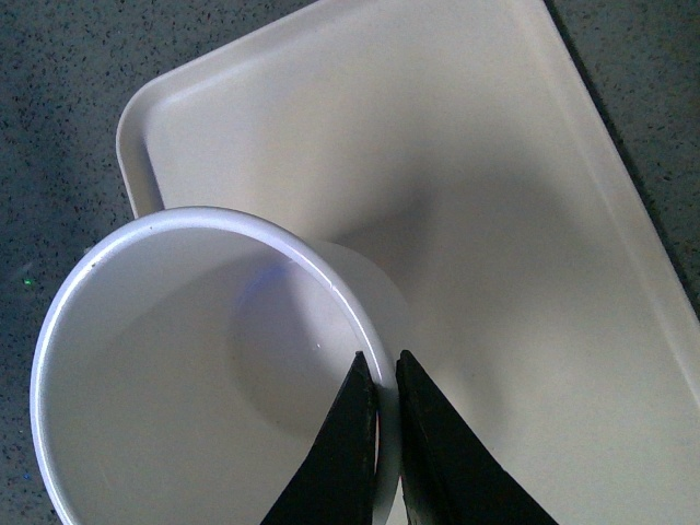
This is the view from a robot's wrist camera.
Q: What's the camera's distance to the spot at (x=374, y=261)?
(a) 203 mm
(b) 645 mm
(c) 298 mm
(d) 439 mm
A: a
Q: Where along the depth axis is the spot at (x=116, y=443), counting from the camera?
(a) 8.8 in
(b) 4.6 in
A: b
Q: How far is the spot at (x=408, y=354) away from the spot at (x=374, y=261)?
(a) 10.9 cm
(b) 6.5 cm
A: a
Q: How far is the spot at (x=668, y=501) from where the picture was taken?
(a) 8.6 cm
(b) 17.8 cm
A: b
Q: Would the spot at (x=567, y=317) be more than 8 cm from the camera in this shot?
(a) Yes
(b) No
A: a
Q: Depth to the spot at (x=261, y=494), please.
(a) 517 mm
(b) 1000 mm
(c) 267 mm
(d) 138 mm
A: d
